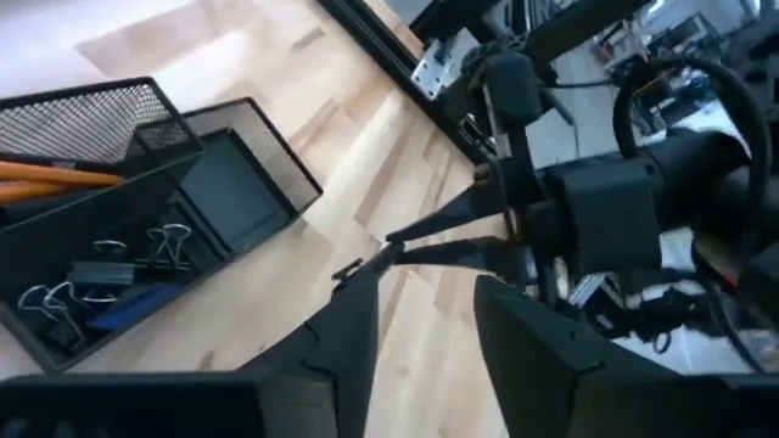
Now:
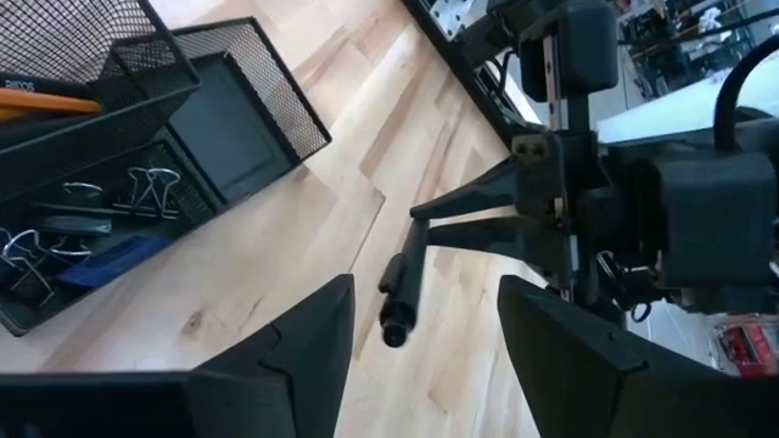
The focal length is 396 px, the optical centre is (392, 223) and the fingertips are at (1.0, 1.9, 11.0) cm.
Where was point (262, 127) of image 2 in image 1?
[263, 187]
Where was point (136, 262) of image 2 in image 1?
[155, 308]
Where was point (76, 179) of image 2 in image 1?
[103, 238]
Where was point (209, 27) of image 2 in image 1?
[213, 108]
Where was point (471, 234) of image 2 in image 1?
[440, 251]
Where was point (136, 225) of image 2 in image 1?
[154, 276]
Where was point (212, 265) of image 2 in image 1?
[222, 311]
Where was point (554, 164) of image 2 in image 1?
[496, 185]
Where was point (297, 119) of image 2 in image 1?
[293, 178]
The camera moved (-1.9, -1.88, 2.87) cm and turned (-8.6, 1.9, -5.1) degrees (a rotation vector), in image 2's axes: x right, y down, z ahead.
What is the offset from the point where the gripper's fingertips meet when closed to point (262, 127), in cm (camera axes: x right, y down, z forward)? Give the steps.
Same point in image 1: (263, 187)
Lens distortion: small
With the camera's turn undone = (263, 187) rotated by (8.6, -1.9, 5.1) degrees = (251, 113)
Parallax in y = 113 − 127 = -14 px
Pixels from centre = 113 − 223 = -110 px
Depth = (focal length × move down − pixels from centre × move ahead) / parallax = (396 × (-1.88) − (-110) × 2.87) / (-14) = (-744.48 − (-315.7)) / (-14) = -428.78 / (-14) = 30.6 cm
Right of the camera ≈ -10.2 cm
Down from the camera ≈ -7.5 cm
From the fingertips = (right, down, depth) − fingertips = (-10.2, -7.5, 30.6) − (1.0, 1.9, 11.0) = (-11.2, -9.4, 19.6) cm
Between the fingers? no
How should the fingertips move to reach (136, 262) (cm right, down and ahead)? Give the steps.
Same point in image 1: (155, 308)
Lens distortion: small
With the camera's turn undone = (155, 308) rotated by (8.6, -1.9, 5.1) degrees = (137, 227)
Parallax in y = 227 − 262 = -35 px
Pixels from centre = 227 − 223 = 4 px
Depth = (focal length × move down − pixels from centre × move ahead) / parallax = (396 × (-1.88) − 4 × 2.87) / (-35) = (-744.48 − 11.48) / (-35) = -755.96 / (-35) = 21.6 cm
Right of the camera ≈ -14.1 cm
Down from the camera ≈ 2.2 cm
From the fingertips = (right, down, depth) − fingertips = (-14.1, 2.2, 21.6) − (1.0, 1.9, 11.0) = (-15.1, 0.3, 10.6) cm
Between the fingers? no
